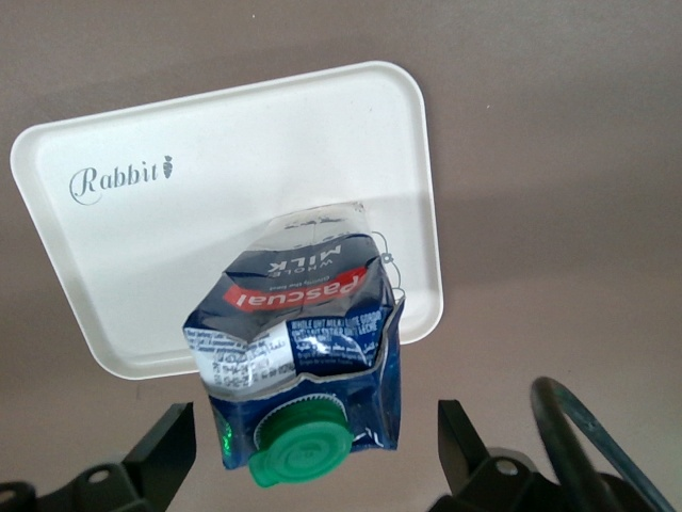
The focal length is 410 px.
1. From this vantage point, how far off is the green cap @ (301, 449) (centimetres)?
12.9 centimetres
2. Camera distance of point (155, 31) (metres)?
0.280 metres
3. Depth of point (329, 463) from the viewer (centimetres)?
13.6 centimetres
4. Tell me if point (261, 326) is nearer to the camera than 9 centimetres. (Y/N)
N
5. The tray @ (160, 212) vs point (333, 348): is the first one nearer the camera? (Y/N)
N
